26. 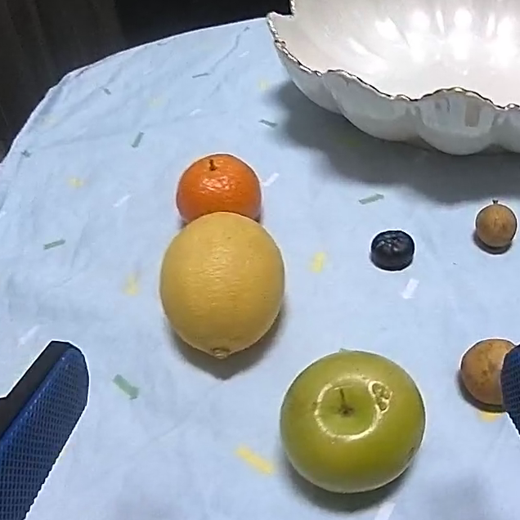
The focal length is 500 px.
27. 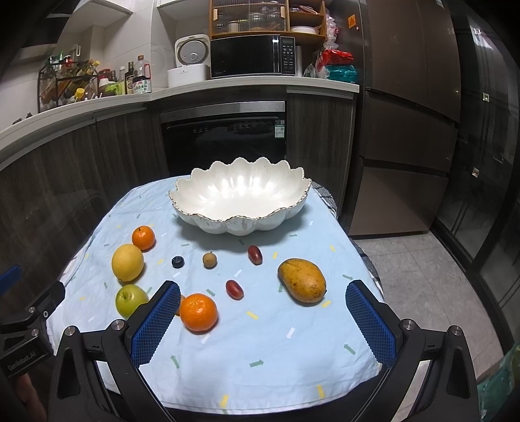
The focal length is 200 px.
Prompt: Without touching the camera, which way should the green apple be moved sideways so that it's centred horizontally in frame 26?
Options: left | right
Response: left

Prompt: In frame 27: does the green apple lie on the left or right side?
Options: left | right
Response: left

